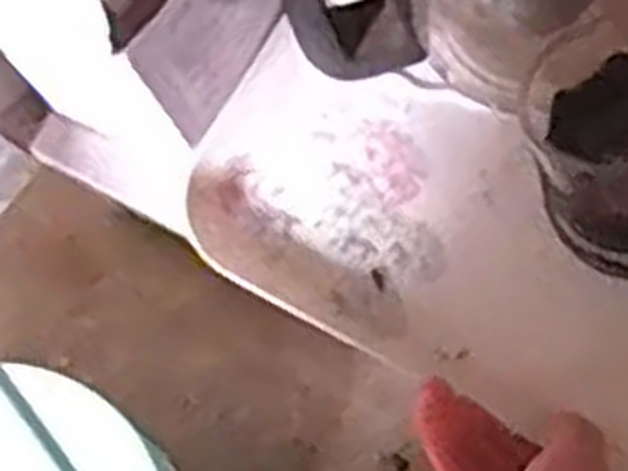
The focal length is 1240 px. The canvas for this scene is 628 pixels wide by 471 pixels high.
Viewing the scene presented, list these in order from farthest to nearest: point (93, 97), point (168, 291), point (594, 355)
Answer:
1. point (168, 291)
2. point (93, 97)
3. point (594, 355)

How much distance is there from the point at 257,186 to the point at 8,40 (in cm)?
11.2

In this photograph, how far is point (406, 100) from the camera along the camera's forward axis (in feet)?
1.708

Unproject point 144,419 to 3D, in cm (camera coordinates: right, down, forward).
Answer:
(-8.2, 9.2, 65.0)

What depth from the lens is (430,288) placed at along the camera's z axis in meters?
0.500

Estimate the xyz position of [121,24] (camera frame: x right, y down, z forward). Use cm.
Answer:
(-6.1, -6.9, 43.0)

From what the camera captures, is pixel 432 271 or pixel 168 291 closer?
pixel 432 271

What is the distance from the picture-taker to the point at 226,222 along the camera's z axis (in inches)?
20.70

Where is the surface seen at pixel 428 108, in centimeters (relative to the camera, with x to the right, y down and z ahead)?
(4.8, -5.3, 51.7)

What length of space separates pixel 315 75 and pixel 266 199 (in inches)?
2.19

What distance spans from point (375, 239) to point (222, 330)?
15.5cm

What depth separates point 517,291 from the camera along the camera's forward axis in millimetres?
493

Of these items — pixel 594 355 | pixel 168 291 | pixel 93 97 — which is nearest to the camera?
pixel 594 355

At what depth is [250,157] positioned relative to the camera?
1.733 ft

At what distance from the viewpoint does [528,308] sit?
491mm

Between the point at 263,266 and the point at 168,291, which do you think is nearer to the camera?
the point at 263,266

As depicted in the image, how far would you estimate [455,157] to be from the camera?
51.0 cm

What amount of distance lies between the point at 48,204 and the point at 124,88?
0.114m

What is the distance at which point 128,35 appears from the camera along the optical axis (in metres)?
0.432

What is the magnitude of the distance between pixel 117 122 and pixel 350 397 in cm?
17.2

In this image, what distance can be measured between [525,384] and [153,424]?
0.228 metres

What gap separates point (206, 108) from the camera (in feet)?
1.682

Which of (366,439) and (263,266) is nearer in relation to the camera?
(263,266)
